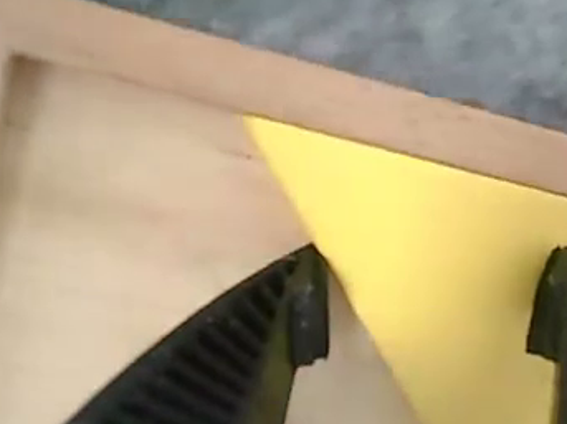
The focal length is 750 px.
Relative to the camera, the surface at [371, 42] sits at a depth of 0.132 meters.
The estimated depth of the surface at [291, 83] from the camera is 0.126 meters.
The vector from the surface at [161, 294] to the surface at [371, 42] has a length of 0.058 meters.
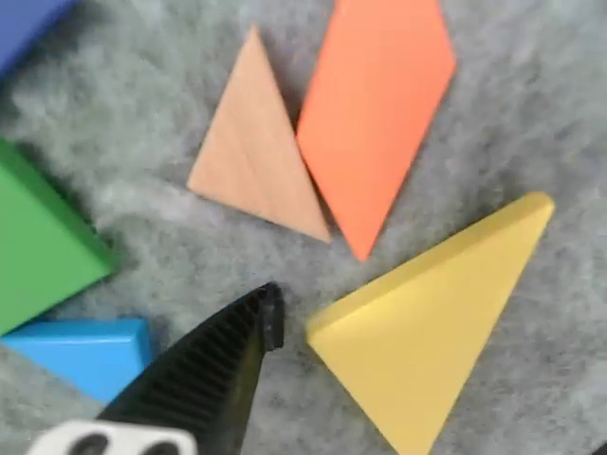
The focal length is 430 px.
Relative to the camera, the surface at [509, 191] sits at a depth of 0.125 meters.
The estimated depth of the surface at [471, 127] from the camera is 0.113 meters.
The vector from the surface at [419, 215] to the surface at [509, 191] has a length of 0.027 meters.
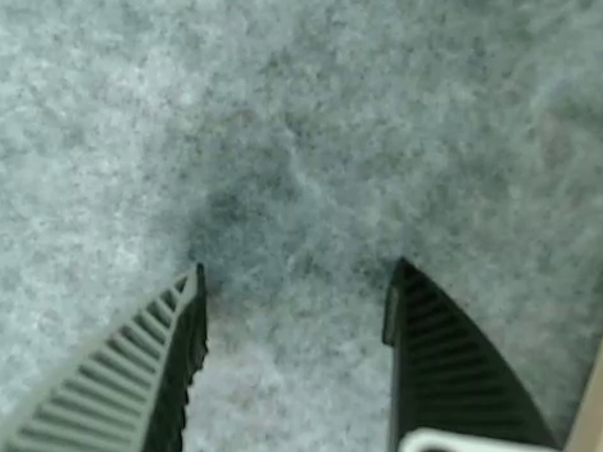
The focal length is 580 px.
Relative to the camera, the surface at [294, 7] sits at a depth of 0.095 meters.
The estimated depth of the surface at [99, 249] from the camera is 0.108 meters.
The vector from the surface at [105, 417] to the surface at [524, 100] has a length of 0.086 meters.
